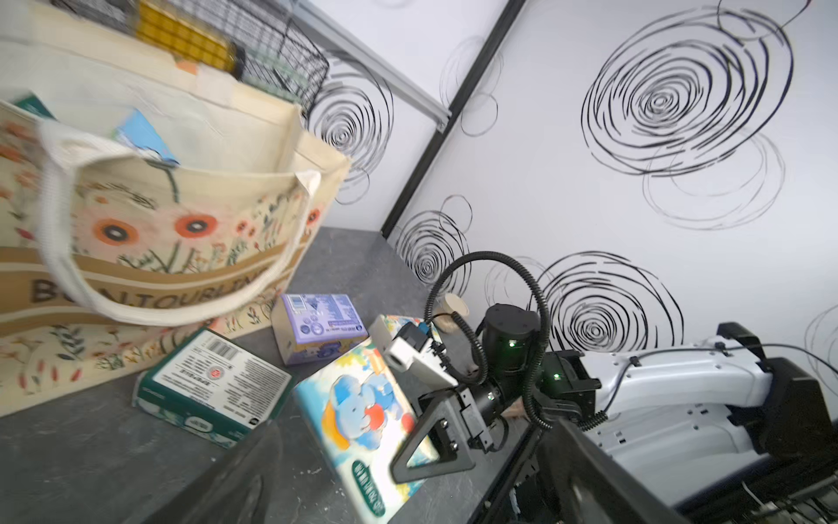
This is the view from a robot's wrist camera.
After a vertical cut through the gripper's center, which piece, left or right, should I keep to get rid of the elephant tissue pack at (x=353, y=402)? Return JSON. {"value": "right"}
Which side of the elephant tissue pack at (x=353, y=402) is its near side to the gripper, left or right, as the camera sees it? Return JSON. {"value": "right"}
